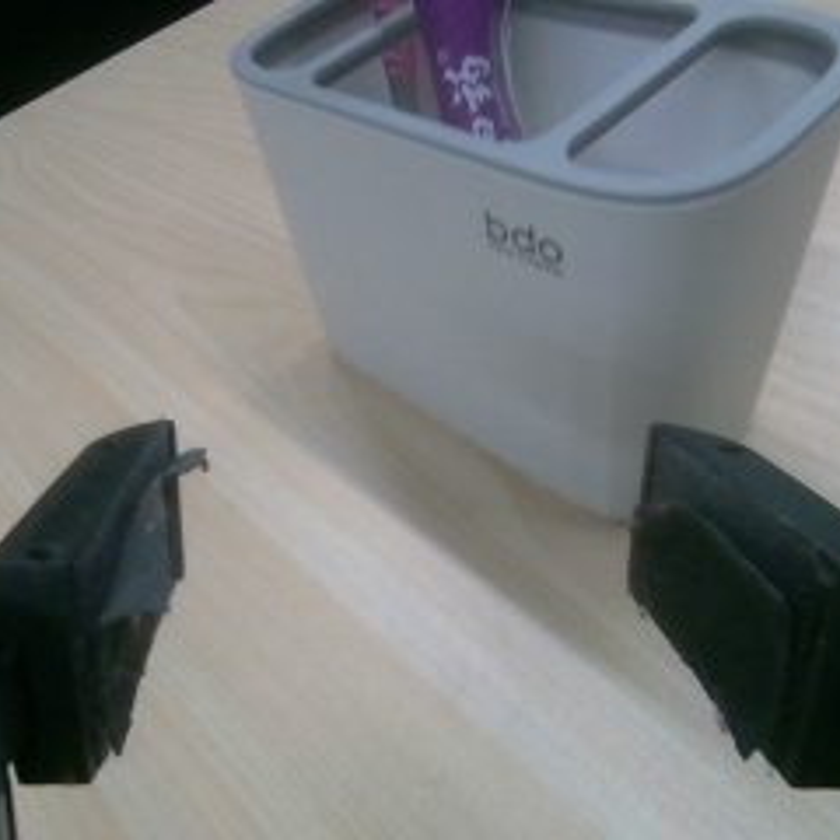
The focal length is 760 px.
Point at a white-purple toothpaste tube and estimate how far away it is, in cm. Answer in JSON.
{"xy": [470, 61], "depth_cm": 19.2}
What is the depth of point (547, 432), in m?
0.204
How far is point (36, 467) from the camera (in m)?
0.284
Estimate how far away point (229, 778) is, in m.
0.195
